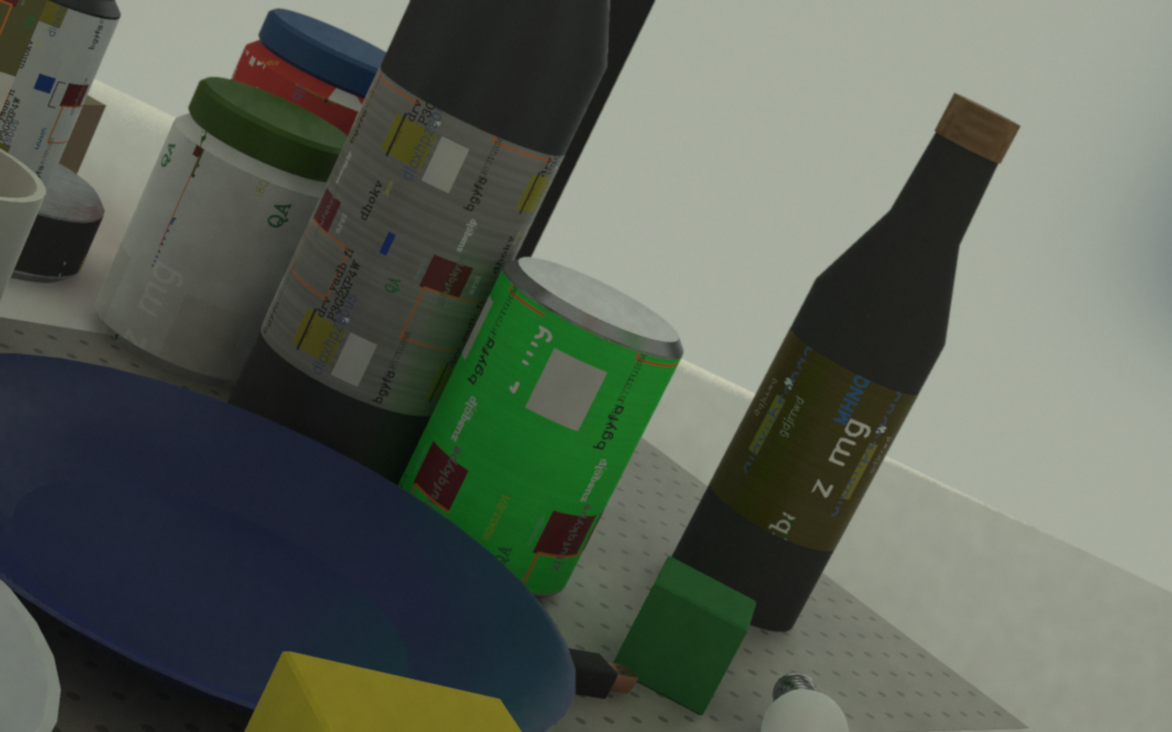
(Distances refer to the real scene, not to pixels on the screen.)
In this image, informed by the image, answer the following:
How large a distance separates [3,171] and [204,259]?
116mm

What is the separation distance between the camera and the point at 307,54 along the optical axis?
91.0 cm

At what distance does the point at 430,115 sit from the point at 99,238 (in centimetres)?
27.2

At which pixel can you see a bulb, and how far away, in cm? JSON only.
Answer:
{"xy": [802, 707], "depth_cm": 72.8}

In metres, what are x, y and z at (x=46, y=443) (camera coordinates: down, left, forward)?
(0.025, 0.175, 0.682)

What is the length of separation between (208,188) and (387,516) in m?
0.159

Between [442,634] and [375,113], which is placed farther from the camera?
[375,113]

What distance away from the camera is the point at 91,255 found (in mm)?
929

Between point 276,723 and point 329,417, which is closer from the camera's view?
point 276,723

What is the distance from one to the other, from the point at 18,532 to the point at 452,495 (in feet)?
0.600

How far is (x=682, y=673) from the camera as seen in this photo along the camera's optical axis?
2.460 feet

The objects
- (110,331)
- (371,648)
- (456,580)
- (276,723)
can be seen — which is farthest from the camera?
(110,331)

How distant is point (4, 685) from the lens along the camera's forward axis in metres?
0.485

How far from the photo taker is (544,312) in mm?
745

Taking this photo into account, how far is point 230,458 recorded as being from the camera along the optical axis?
0.734m

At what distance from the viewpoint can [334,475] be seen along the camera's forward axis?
74.8 centimetres

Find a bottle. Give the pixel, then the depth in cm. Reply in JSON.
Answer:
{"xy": [844, 381], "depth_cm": 84.7}

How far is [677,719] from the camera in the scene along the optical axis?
0.739 meters

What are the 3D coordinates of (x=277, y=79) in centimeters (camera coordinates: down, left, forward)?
(-12.5, 13.4, 91.2)
